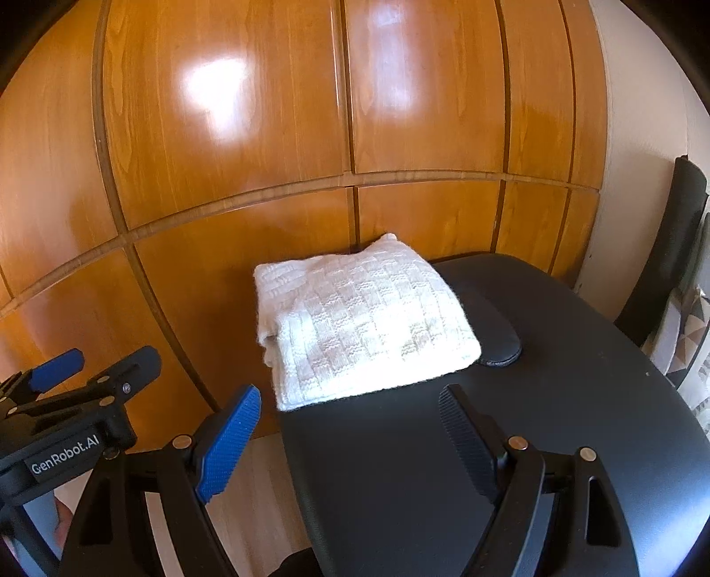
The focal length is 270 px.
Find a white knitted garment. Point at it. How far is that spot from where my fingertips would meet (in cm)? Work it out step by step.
Where the fingertips would meet: pixel (352, 385), depth ≈ 12.9 cm
White knitted garment: pixel (364, 320), depth ≈ 33.0 cm
Forward = object depth - fingertip depth = 33.0 - 12.9 = 20.1 cm
Right of the fingertips ≈ 1.6 cm
Down from the fingertips ≈ -2.4 cm
Distance = √(forward² + right² + down²) = √(20.1² + 1.6² + (-2.4)²) = 20.3 cm
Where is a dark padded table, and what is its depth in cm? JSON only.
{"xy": [555, 400], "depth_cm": 25.8}
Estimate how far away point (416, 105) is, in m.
0.39
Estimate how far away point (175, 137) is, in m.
0.29
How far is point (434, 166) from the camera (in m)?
0.48
